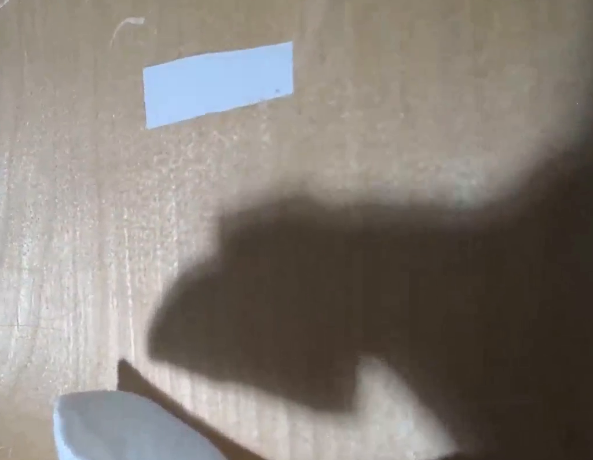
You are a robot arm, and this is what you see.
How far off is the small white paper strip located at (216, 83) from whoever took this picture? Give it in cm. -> roughly 12.7cm
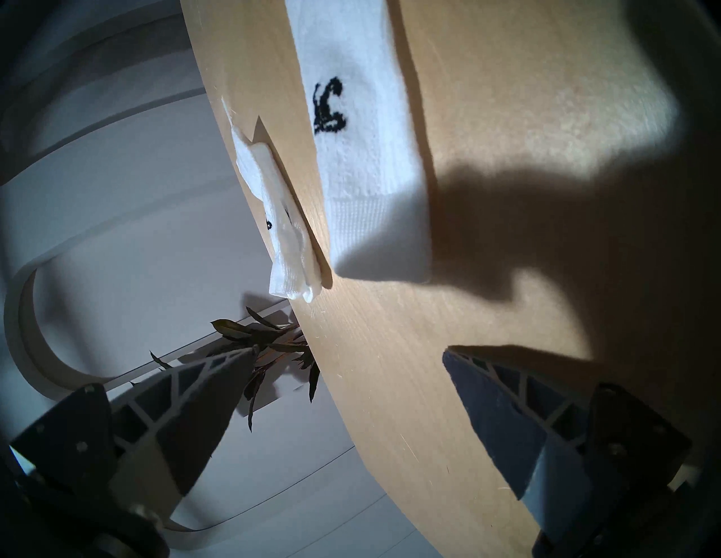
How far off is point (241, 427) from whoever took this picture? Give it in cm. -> roughly 166.4cm
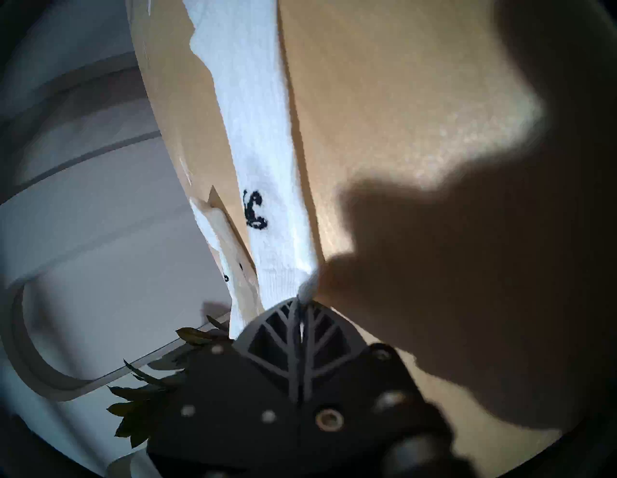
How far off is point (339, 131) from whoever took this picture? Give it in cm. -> roughly 7.0cm
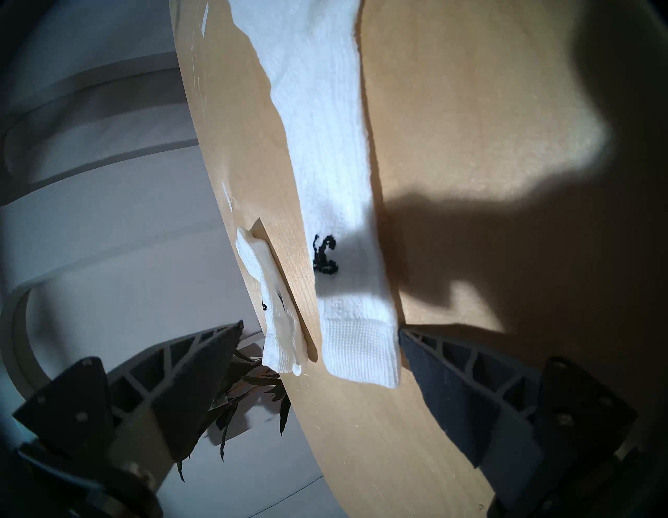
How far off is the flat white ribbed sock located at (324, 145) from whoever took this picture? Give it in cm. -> roughly 11.8cm
